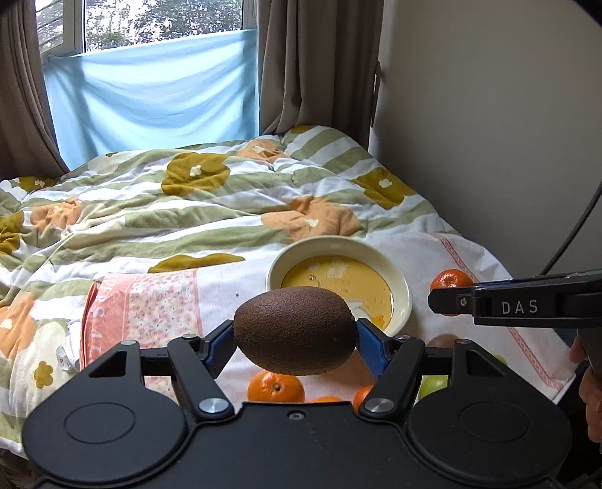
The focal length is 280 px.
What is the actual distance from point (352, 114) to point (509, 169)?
0.910 meters

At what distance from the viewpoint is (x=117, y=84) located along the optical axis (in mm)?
992

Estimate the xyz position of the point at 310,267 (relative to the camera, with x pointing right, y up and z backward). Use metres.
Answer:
(0.022, -0.009, -0.424)

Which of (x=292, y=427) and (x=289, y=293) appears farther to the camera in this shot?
(x=289, y=293)

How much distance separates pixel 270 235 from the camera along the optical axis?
0.741m

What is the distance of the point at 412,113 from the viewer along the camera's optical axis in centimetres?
108.4

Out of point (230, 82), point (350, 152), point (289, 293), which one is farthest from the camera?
point (230, 82)

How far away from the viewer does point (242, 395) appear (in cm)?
28.2

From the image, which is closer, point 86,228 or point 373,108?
point 86,228

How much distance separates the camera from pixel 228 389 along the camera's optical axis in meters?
0.286

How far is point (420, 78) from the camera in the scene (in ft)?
3.143

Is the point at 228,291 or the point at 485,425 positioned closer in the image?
the point at 485,425

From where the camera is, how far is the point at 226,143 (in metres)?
1.229

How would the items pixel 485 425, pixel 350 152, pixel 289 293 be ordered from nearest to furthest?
1. pixel 485 425
2. pixel 289 293
3. pixel 350 152

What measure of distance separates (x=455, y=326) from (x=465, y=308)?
0.280 meters

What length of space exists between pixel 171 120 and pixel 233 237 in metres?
0.987

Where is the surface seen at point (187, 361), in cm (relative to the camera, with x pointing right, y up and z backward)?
(-3.6, -3.3, -8.3)

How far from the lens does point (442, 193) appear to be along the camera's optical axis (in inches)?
41.49

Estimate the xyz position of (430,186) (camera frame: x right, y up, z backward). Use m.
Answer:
(0.594, 0.332, -1.112)

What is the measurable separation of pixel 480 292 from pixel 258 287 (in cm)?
31.7

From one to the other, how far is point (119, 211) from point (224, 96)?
2.858ft

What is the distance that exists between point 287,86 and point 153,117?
28.27 inches

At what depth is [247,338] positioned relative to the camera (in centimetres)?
12.8
